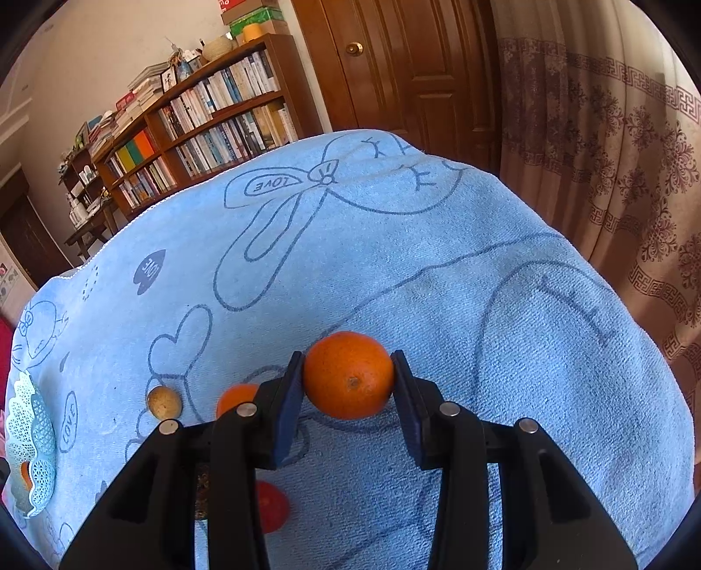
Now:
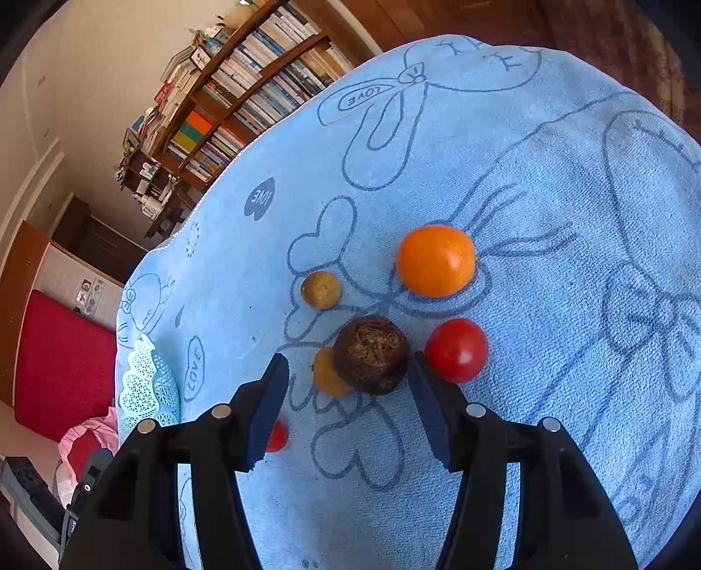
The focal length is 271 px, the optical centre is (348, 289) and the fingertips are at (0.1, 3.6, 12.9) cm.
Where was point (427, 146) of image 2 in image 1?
[293, 274]
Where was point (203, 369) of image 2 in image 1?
[76, 428]
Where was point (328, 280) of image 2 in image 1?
[167, 400]
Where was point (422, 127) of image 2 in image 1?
[299, 246]
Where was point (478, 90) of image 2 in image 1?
[375, 210]
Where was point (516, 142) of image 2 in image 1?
[386, 289]
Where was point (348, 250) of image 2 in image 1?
[194, 369]
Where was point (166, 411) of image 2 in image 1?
[43, 458]
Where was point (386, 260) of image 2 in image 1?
[221, 393]
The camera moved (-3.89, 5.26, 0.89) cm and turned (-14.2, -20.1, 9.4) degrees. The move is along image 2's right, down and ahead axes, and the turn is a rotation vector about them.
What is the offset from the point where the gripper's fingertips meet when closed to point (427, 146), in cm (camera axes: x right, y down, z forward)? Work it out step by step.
Match in image 1: (293, 274)
Lens distortion: too large to triangulate
Estimated depth: about 18.7 cm
Right of the camera: about 6.3 cm
Down from the camera: about -11.3 cm
From the fingertips = (right, down, depth) - fingertips = (6.3, -11.3, 18.7) - (0.1, 3.6, 12.9) = (6.2, -14.9, 5.8) cm
Between the fingers? no
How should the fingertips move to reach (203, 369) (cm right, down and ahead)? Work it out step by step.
Match in image 1: (76, 428)
Lens distortion: too large to triangulate
Estimated depth: about 26.0 cm
Right of the camera: about -16.0 cm
Down from the camera: about 8.9 cm
From the fingertips = (right, down, depth) - fingertips = (-16.0, 8.9, 26.0) - (0.1, 3.6, 12.9) = (-16.1, 5.3, 13.1) cm
Between the fingers? no
